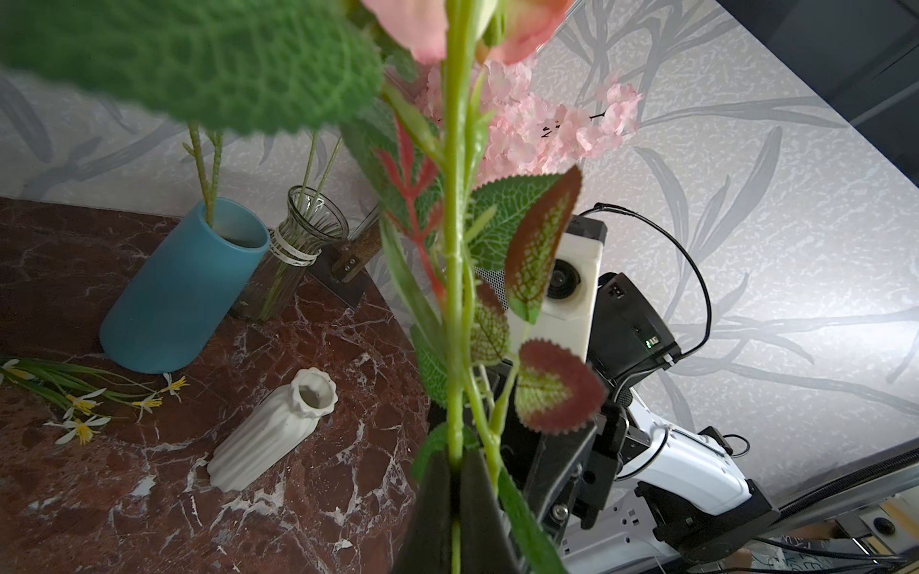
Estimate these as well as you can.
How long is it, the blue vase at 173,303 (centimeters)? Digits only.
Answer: 22
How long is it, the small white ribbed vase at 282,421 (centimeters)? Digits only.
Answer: 18
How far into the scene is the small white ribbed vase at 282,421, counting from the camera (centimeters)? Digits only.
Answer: 33
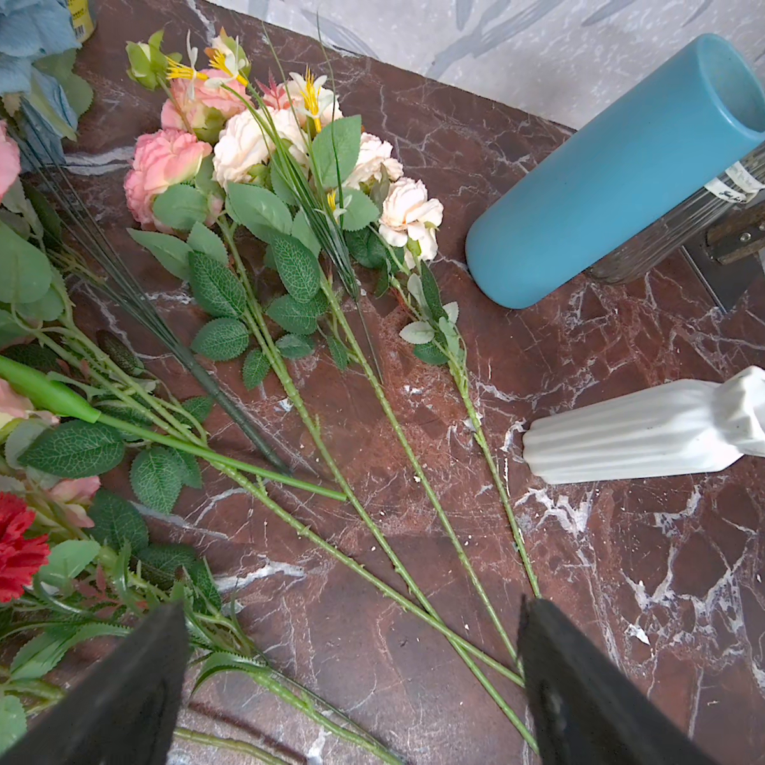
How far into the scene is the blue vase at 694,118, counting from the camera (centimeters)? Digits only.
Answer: 25
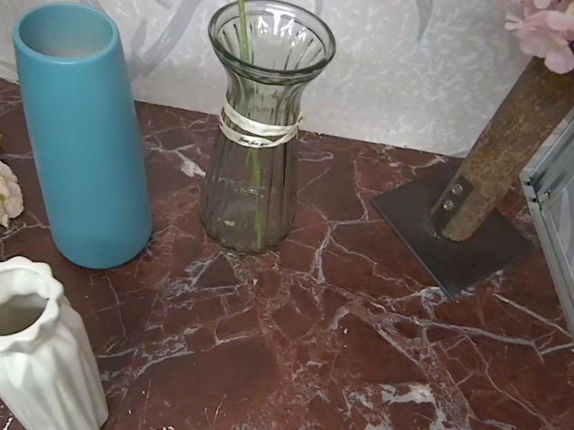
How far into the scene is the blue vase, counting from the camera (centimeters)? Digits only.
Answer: 33
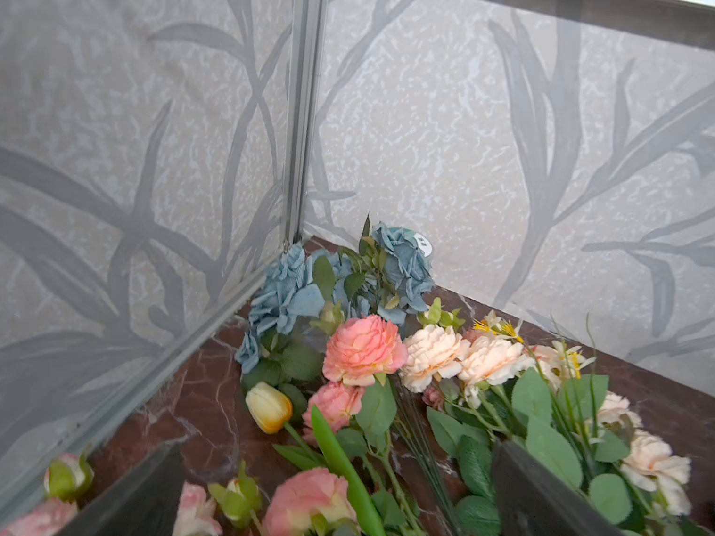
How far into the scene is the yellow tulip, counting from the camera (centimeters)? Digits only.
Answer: 28
